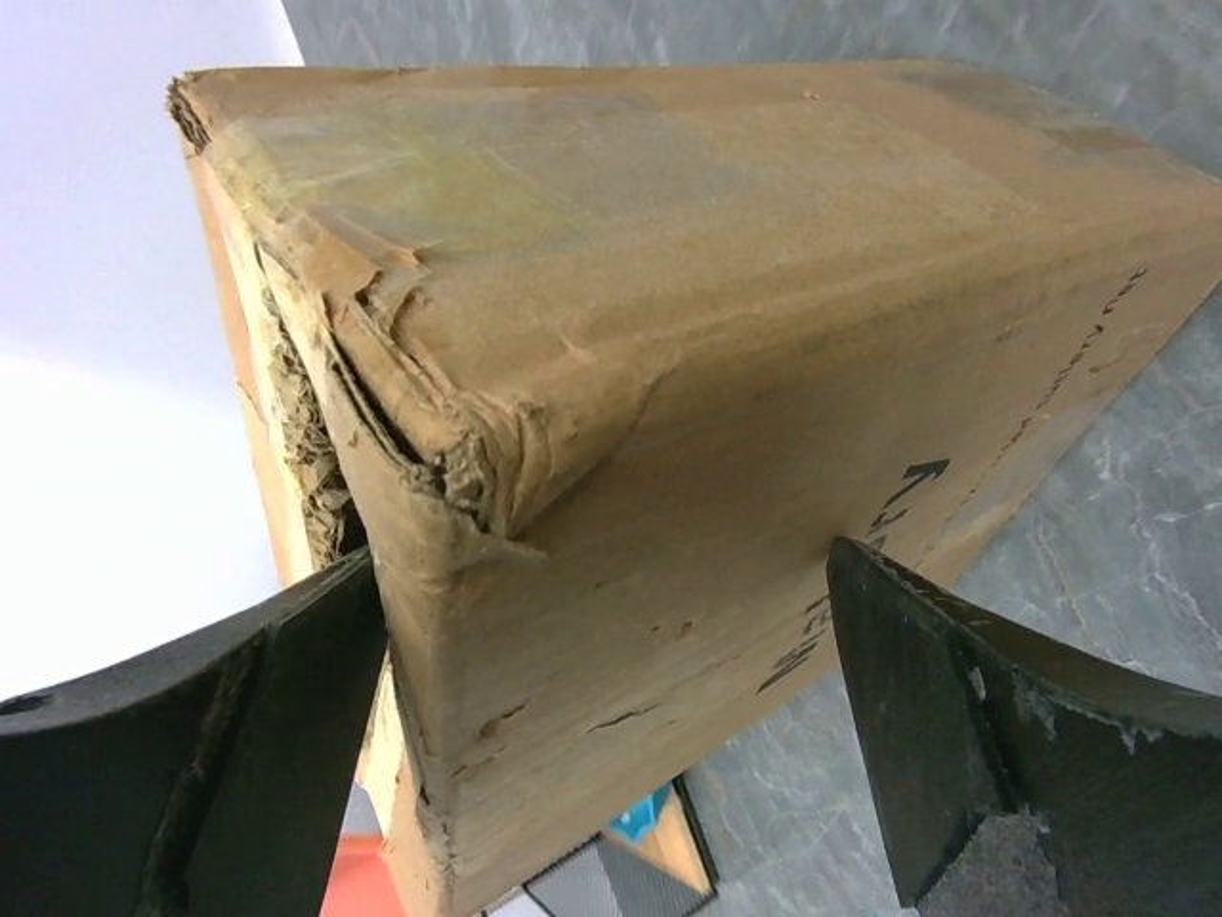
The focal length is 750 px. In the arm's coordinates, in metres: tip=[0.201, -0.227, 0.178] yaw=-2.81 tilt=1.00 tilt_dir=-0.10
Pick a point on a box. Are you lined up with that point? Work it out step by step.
Box: pixel (608, 339)
Going straight down, the gripper lands at: (1056, 364)
Error right in the picture: about 0.032 m, ignoring height (the point only appears left of the landing spot because of the viewpoint)
Error up in the picture: about 0.060 m
Picture right, in the arm's axes = (cos(yaw), sin(yaw)) = (cos(-2.81), sin(-2.81)) = (-0.946, -0.326)
Picture up, in the arm's axes = (-sin(yaw), cos(yaw)) = (0.326, -0.946)
Move = error right * picture right + error up * picture up = 0.032 * (-0.946, -0.326) + 0.060 * (0.326, -0.946) = (-0.011, -0.067) m
Goal = tip + move = (0.201, -0.227) + (-0.011, -0.067) = (0.190, -0.294) m
Distance to move = sqrt((-0.011)^2 + (-0.067)^2) = 0.068 m
Lined up (within 0.02 m)? 0.068 >= 0.02, so no
